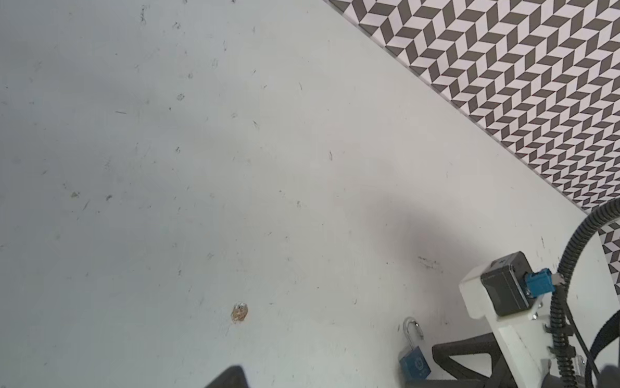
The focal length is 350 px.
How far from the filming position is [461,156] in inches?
19.75

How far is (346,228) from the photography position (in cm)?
34.3

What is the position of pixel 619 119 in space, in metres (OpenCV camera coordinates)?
(0.569, -0.132, 0.516)

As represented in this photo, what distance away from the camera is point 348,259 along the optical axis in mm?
329

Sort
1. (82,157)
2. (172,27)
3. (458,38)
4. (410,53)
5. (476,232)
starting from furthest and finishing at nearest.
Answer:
(410,53) > (458,38) > (476,232) > (172,27) > (82,157)

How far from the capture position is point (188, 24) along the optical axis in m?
0.352

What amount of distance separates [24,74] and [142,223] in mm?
108

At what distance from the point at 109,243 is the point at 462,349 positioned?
0.260 metres

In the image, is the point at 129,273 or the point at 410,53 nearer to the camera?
the point at 129,273

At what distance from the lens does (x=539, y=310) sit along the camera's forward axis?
0.654 ft

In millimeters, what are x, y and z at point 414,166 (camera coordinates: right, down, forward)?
(137, -32, 434)

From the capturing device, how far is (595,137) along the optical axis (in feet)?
1.843

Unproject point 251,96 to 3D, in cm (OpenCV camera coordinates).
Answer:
(-4.7, -8.4, 35.2)

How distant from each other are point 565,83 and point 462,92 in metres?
0.174

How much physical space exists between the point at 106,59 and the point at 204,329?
19.2cm

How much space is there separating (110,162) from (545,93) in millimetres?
598

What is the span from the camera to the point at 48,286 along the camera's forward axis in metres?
0.235

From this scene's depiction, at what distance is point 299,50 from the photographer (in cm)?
41.2

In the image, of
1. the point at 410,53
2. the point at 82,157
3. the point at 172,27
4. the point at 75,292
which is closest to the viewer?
the point at 75,292

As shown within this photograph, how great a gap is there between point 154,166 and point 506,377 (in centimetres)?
28.4

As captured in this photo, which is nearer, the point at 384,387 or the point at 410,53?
the point at 384,387

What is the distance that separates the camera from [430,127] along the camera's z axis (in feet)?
1.597

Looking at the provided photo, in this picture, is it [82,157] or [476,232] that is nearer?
[82,157]
